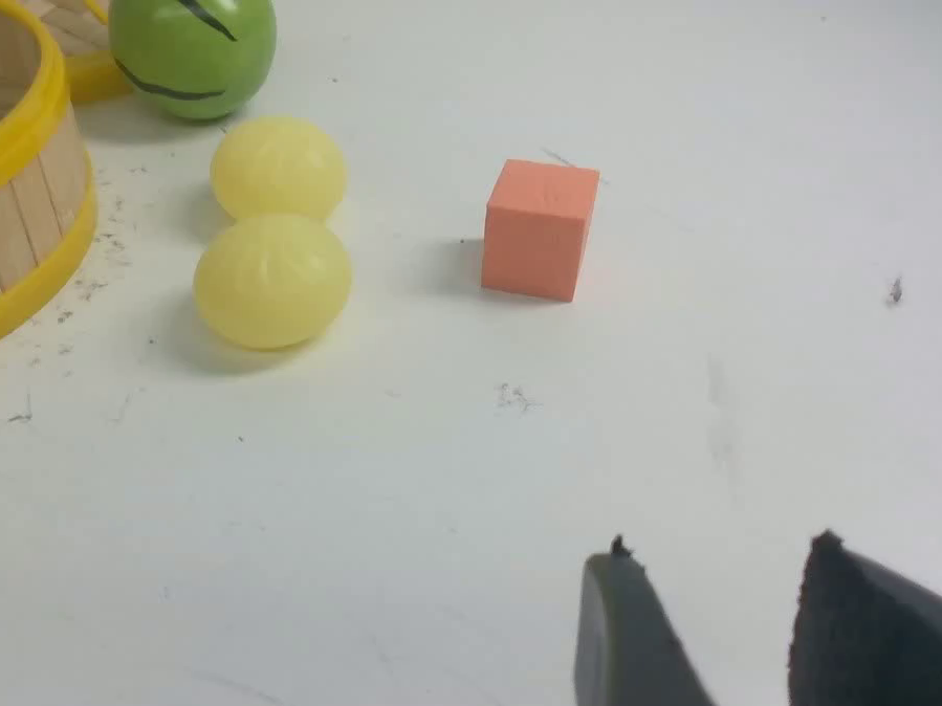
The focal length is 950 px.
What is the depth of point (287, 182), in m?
0.368
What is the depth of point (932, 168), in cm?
41.4
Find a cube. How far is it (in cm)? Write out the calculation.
Position in the image: (538, 216)
Opposite edges: (524, 293), (548, 165)
Size in pixels = sqrt((548 - 524)**2 + (293 - 165)**2) = 130 px
Actual size ~ 4.8 cm
Distance = focal length * actual size / size in pixels = 950 * 4.8 / 130 = 35.1 cm
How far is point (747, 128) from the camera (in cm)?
44.5
